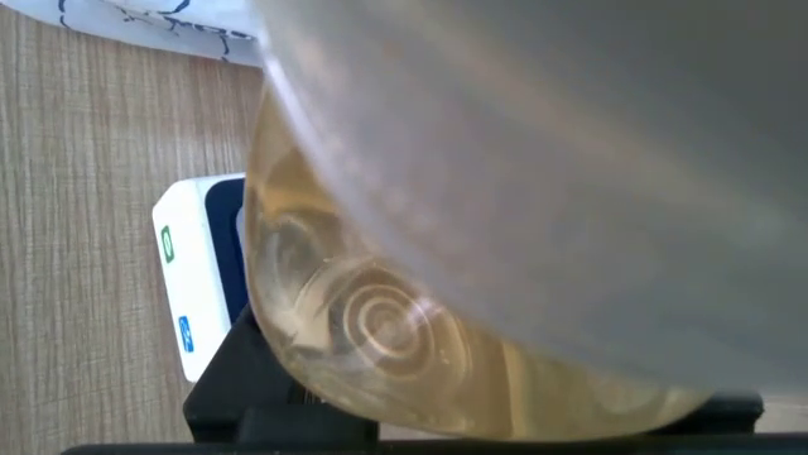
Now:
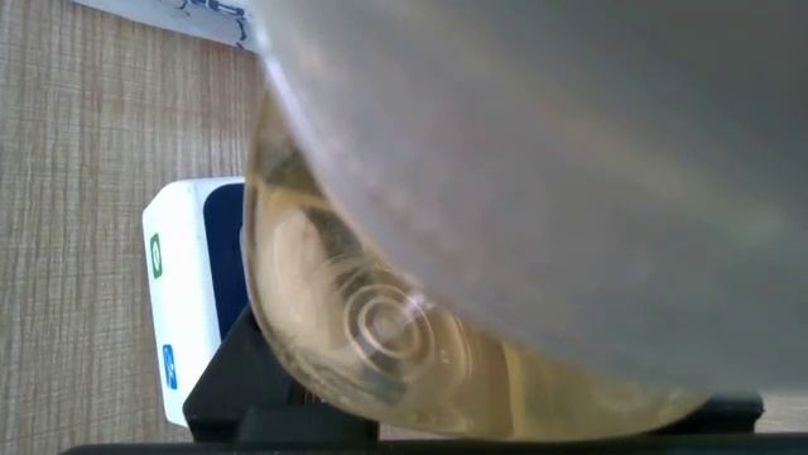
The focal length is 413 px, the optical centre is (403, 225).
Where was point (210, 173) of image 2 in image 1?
[206, 173]
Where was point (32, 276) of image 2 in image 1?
[65, 267]
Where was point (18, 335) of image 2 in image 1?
[59, 315]
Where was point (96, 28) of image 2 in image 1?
[99, 53]
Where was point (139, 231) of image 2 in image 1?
[150, 226]
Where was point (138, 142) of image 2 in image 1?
[142, 149]
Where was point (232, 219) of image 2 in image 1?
[230, 209]
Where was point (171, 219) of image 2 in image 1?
[178, 212]
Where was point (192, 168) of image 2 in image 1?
[190, 169]
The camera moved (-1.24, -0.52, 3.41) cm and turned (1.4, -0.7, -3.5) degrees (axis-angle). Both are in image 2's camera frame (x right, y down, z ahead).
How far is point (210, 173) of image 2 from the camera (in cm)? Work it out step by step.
In image 1: (206, 173)
Lens distortion: small
Corrected for the turn = (206, 173) rotated by (-1.4, 0.7, 3.5) degrees = (216, 172)
Disparity in x = 216 − 210 = 6 px, too small to triangulate
Depth by eye ≈ 21.2 cm
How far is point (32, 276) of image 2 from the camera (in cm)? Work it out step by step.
In image 1: (65, 267)
Lens distortion: small
Corrected for the turn = (65, 267) rotated by (-1.4, 0.7, 3.5) degrees = (70, 256)
Disparity in x = 70 − 32 = 38 px
Pixels from centre = 70 − 403 = -333 px
Depth = (focal length × move right − pixels from centre × move ahead) ÷ disparity = (413 × (-1.24) − (-333) × 3.41) ÷ 38 = (-512.12 − (-1135.53)) ÷ 38 = 623.41 ÷ 38 = 16.4 cm
